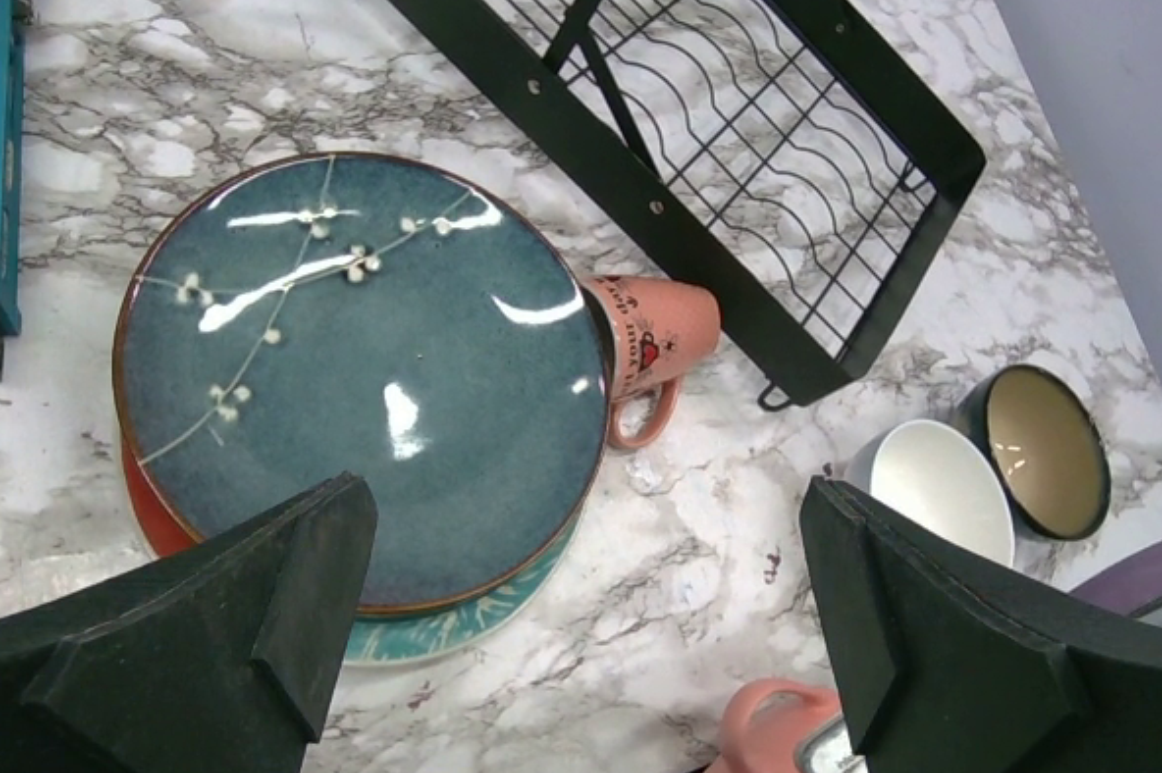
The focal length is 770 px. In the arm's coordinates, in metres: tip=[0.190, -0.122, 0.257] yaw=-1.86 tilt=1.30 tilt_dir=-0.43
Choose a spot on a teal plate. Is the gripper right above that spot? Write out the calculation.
Teal plate: pixel (381, 640)
Spot straight below the gripper: (389, 609)
Offset right in the picture: about 0.003 m
Offset up in the picture: about -0.010 m
Picture right, in the arm's axes = (cos(yaw), sin(yaw)) = (cos(-1.86), sin(-1.86)) = (-0.285, -0.958)
Picture up, in the arm's axes = (-sin(yaw), cos(yaw)) = (0.958, -0.285)
Move = offset right * picture right + offset up * picture up = 0.003 * (-0.285, -0.958) + (-0.010) * (0.958, -0.285) = (-0.010, 0.000) m
New position = tip + move = (0.190, -0.122) + (-0.010, 0.000) = (0.180, -0.122) m
Distance to move = sqrt((-0.010)^2 + 0.000^2) = 0.010 m
Lined up (within 0.02 m)? 0.010 < 0.02, so yes
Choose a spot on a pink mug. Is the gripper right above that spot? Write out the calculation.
Pink mug: pixel (664, 322)
Spot straight below the gripper: (389, 609)
Offset right in the picture: about 0.122 m
Offset up in the picture: about 0.153 m
Picture right, in the arm's axes = (cos(yaw), sin(yaw)) = (cos(-1.86), sin(-1.86)) = (-0.285, -0.958)
Picture up, in the arm's axes = (-sin(yaw), cos(yaw)) = (0.958, -0.285)
Move = offset right * picture right + offset up * picture up = 0.122 * (-0.285, -0.958) + 0.153 * (0.958, -0.285) = (0.112, -0.160) m
New position = tip + move = (0.190, -0.122) + (0.112, -0.160) = (0.302, -0.282) m
Distance to move = sqrt(0.112^2 + (-0.160)^2) = 0.195 m
Lined up (within 0.02 m)? 0.195 >= 0.02, so no
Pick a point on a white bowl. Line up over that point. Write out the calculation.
White bowl: pixel (921, 467)
Spot straight below the gripper: (389, 609)
Offset right in the picture: about 0.329 m
Offset up in the picture: about 0.110 m
Picture right, in the arm's axes = (cos(yaw), sin(yaw)) = (cos(-1.86), sin(-1.86)) = (-0.285, -0.958)
Picture up, in the arm's axes = (-sin(yaw), cos(yaw)) = (0.958, -0.285)
Move = offset right * picture right + offset up * picture up = 0.329 * (-0.285, -0.958) + 0.110 * (0.958, -0.285) = (0.012, -0.347) m
New position = tip + move = (0.190, -0.122) + (0.012, -0.347) = (0.202, -0.469) m
Distance to move = sqrt(0.012^2 + (-0.347)^2) = 0.347 m
Lined up to begin with (within 0.02 m)? 0.347 >= 0.02, so no
